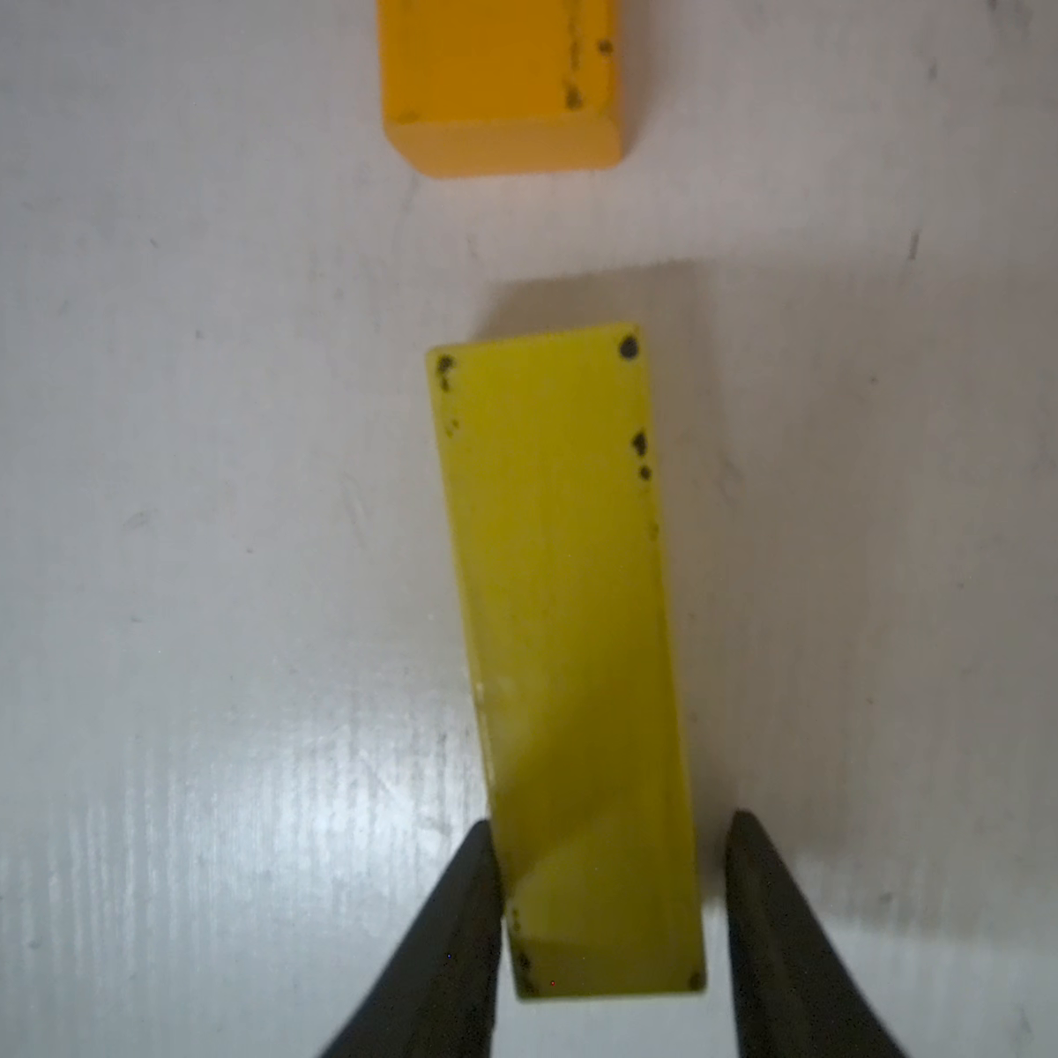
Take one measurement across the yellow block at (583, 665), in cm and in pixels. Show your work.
Real size ~ 2.6 cm
Edges: (471, 679), (674, 655)
Size in the image = sqrt((674 - 471)**2 + (679 - 655)**2) = 204 px
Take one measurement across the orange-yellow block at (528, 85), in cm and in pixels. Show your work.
Real size ~ 2.8 cm
Edges: (381, 90), (621, 82)
Size in the image = sqrt((621 - 381)**2 + (90 - 82)**2) = 240 px
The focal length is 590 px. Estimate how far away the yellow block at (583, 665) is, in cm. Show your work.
Depth = focal length * real size / size in the image = 590 * 2.6 / 204 = 7.5 cm
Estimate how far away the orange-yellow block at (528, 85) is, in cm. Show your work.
Depth = focal length * real size / size in the image = 590 * 2.8 / 240 = 6.9 cm
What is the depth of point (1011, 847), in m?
0.096
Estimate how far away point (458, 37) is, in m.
0.069
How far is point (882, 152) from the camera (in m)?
0.083
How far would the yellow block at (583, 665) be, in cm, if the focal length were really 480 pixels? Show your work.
Depth = focal length * real size / size in the image = 480 * 2.6 / 204 = 6.1 cm
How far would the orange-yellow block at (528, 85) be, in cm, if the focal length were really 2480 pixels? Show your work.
Depth = focal length * real size / size in the image = 2480 * 2.8 / 240 = 28.9 cm
